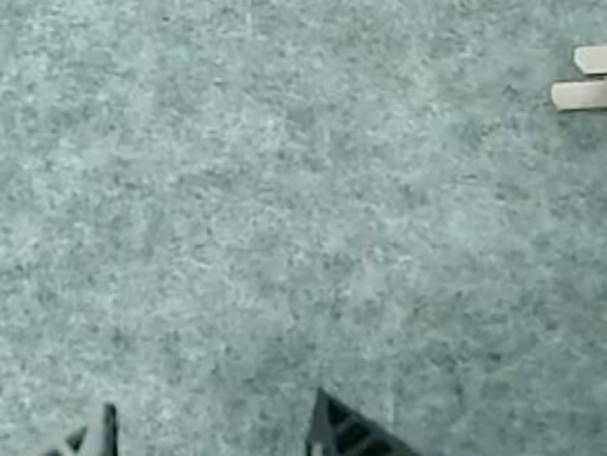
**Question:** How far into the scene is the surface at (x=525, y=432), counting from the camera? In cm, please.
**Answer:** About 18.9 cm.

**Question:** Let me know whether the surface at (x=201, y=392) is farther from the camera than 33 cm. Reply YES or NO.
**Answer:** NO.

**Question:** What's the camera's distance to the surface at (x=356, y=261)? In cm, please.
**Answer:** About 19.9 cm.

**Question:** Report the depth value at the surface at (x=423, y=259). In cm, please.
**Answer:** About 20.0 cm.

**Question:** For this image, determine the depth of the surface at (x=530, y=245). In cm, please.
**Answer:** About 20.2 cm.

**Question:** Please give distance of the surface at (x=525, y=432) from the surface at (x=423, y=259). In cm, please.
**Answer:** About 3.8 cm.

